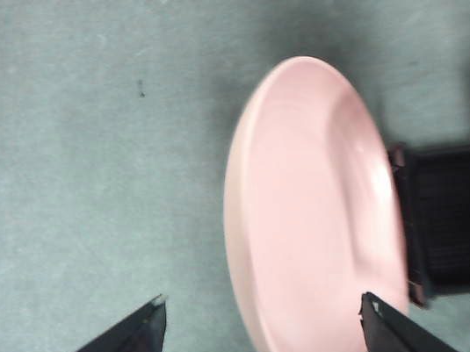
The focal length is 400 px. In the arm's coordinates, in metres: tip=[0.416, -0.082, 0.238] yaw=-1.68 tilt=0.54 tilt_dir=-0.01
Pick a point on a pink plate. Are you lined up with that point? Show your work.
Pink plate: at (314, 230)
Going straight down, the gripper lands at: (277, 296)
Gap right in the picture ≈ 0.023 m
Gap up in the picture ≈ 0.041 m
Picture right, in the arm's axes = (cos(yaw), sin(yaw)) = (cos(-1.68), sin(-1.68)) = (-0.109, -0.994)
Picture up, in the arm's axes = (-sin(yaw), cos(yaw)) = (0.994, -0.109)
Move = gap right * picture right + gap up * picture up = 0.023 * (-0.109, -0.994) + 0.041 * (0.994, -0.109) = (0.038, -0.027) m
Target = tip + move = (0.416, -0.082) + (0.038, -0.027) = (0.454, -0.109) m
Distance to move = sqrt(0.038^2 + (-0.027)^2) = 0.047 m
Lined up (within 0.02 m)? 0.047 >= 0.02, so no
